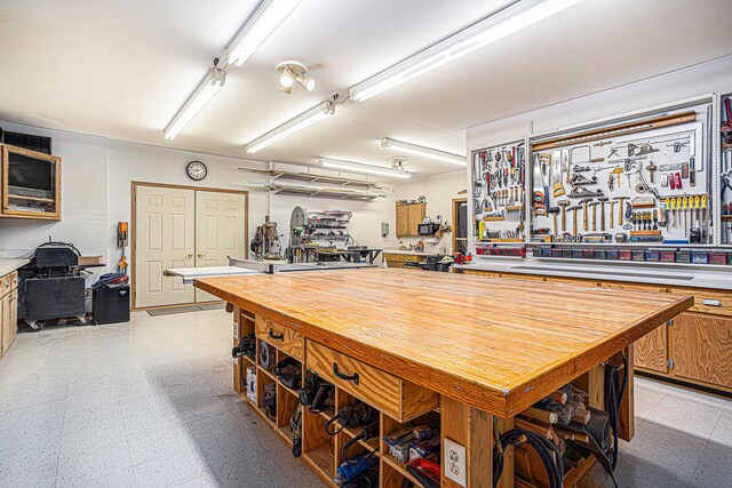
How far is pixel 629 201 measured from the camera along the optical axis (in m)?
3.70

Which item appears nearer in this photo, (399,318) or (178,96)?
(399,318)

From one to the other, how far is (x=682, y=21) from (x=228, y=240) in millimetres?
6934

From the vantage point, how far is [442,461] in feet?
3.54

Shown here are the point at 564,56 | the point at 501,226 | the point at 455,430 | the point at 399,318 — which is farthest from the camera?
the point at 501,226

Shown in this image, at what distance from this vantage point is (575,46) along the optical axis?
2.95m

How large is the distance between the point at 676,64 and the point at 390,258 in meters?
6.28

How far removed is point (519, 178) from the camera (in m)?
4.61

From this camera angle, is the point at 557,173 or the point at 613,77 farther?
the point at 557,173

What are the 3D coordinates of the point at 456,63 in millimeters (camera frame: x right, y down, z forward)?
(841, -1672, 3254)

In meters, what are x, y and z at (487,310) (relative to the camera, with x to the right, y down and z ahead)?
(0.54, 0.29, 1.54)

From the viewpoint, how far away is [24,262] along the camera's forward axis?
4.49 meters

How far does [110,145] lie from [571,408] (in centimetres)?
712

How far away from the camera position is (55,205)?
5.07m

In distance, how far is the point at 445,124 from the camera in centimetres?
495

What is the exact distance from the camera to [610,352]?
1066 millimetres

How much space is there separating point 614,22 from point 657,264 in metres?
2.36

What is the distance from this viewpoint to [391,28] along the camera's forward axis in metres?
2.70

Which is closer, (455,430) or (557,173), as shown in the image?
(455,430)

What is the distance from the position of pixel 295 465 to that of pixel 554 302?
165 cm

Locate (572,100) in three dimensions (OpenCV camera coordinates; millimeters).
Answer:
(2412, -1684, 4109)

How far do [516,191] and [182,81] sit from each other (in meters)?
4.14

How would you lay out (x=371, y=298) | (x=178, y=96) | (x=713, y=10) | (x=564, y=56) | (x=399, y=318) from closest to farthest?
(x=399, y=318)
(x=371, y=298)
(x=713, y=10)
(x=564, y=56)
(x=178, y=96)
